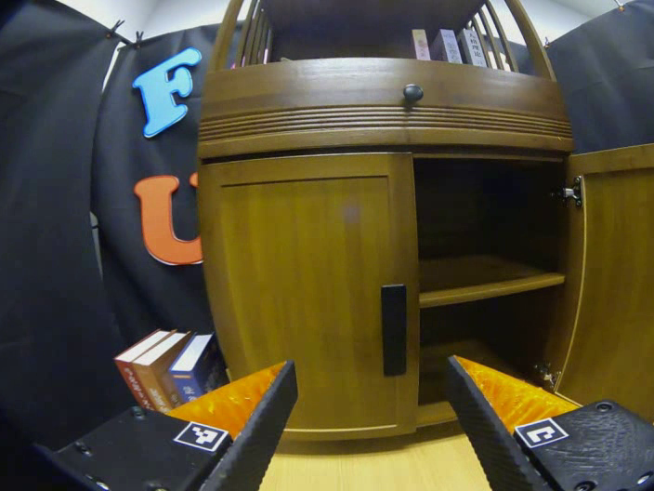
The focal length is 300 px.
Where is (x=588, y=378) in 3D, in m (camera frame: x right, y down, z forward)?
(0.410, 0.258, 0.296)

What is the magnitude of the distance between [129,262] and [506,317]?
1071 mm

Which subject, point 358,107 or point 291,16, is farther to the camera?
point 291,16

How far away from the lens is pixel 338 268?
35.8 centimetres

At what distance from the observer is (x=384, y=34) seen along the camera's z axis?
2.027ft

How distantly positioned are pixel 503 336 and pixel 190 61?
1300 millimetres

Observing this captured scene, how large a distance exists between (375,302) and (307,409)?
23.4 centimetres

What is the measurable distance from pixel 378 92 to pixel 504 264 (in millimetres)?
426

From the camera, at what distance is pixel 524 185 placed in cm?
46.4

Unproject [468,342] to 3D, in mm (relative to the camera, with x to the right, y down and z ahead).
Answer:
(371, 303, 696)

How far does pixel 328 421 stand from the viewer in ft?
1.334

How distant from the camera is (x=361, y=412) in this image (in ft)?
1.312

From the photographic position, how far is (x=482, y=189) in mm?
656

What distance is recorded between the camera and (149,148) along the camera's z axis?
0.762 metres

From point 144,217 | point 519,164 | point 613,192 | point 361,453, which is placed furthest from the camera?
point 144,217

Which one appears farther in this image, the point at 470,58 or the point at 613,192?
the point at 470,58

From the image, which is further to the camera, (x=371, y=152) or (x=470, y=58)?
(x=470, y=58)

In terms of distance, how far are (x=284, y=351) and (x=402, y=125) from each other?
1.200ft

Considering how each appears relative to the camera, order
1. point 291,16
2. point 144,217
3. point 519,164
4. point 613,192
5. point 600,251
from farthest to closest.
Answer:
point 144,217, point 291,16, point 519,164, point 600,251, point 613,192

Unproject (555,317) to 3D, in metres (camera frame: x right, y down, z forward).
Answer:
(0.391, 0.151, 0.394)

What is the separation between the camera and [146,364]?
372mm

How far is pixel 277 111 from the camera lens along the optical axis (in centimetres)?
33.2

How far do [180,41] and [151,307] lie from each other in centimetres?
102.2
